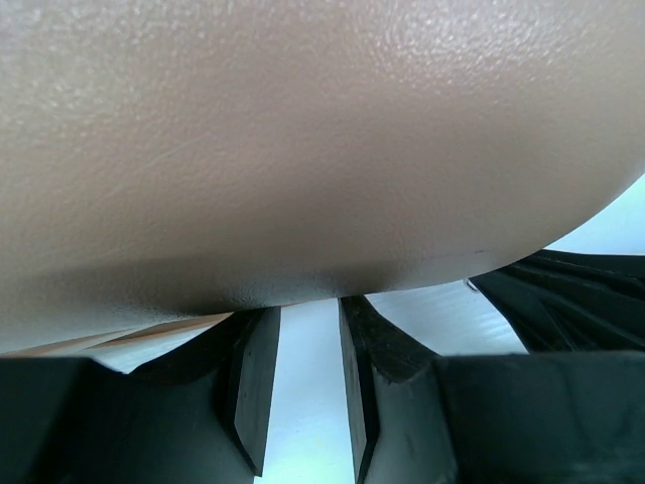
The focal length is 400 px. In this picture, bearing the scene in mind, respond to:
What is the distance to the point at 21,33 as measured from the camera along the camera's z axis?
1.77 inches

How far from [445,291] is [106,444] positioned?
25.5 cm

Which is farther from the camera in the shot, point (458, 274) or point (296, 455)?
point (296, 455)

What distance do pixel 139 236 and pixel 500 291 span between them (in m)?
0.15

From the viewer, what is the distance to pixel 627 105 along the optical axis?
0.07m

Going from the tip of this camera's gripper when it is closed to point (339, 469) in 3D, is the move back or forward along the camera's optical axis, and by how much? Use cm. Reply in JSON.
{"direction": "forward", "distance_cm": 10.6}

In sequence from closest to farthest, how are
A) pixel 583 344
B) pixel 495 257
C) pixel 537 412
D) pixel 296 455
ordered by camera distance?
pixel 537 412
pixel 495 257
pixel 583 344
pixel 296 455

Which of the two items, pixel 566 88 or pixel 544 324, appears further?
pixel 544 324

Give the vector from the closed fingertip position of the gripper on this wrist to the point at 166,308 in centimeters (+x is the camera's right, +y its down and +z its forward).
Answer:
(-2.9, -0.3, -6.3)

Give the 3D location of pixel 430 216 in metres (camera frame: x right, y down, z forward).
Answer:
(0.022, -0.006, 0.081)

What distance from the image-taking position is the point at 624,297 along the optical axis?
13.2 cm

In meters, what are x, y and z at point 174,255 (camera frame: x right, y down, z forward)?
(-0.028, 0.001, 0.073)

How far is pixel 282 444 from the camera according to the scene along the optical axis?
254 millimetres

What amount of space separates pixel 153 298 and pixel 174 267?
0.039 feet

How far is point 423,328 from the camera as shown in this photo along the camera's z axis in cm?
26.6

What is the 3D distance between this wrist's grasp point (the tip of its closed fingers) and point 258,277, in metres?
0.07

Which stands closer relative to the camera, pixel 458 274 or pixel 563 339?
pixel 458 274

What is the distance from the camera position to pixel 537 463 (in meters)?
0.03

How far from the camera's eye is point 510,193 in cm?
8.0

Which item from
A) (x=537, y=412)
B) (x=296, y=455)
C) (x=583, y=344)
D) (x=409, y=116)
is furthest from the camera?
(x=296, y=455)

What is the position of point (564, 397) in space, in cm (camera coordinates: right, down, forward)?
(1.9, 1.2, 3.1)

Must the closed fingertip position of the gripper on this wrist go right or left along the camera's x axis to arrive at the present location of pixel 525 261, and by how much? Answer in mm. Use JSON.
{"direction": "right", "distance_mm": 87}

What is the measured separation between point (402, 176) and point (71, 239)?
2.25 inches

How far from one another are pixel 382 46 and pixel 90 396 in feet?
0.17

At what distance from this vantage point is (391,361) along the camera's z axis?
2.95 inches

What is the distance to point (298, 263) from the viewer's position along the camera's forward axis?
0.279 feet
